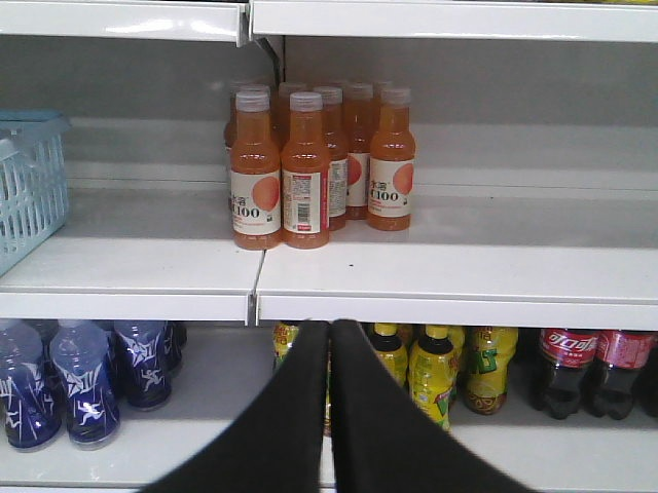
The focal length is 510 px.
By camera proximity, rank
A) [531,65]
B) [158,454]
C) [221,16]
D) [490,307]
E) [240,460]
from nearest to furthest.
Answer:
[240,460] → [221,16] → [490,307] → [158,454] → [531,65]

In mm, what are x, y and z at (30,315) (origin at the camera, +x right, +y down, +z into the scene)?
(-330, 93, 570)

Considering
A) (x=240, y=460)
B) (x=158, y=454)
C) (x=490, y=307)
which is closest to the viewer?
(x=240, y=460)

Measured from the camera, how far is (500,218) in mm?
794

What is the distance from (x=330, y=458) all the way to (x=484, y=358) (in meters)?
0.725

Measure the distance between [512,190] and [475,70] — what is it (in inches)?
8.52

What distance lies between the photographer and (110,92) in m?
0.828

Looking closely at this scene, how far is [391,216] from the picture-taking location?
28.74 inches

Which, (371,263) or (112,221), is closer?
(371,263)

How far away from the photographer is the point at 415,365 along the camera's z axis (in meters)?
0.701

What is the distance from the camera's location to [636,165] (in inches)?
33.93

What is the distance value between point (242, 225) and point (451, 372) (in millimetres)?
348

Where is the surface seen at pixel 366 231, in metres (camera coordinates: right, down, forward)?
(0.057, -0.001, 0.735)

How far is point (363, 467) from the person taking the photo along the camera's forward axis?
63 mm

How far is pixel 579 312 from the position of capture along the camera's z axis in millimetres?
572

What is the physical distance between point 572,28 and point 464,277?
29.1 cm

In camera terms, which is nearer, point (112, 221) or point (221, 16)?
point (221, 16)

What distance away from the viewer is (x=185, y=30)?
1.491ft

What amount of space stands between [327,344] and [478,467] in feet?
0.141

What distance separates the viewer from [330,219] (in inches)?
28.41

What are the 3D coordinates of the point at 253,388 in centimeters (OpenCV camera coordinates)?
(-12.5, 26.7, 86.9)

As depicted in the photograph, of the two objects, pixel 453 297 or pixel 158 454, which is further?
pixel 158 454

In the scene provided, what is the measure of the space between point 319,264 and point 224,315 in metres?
0.137
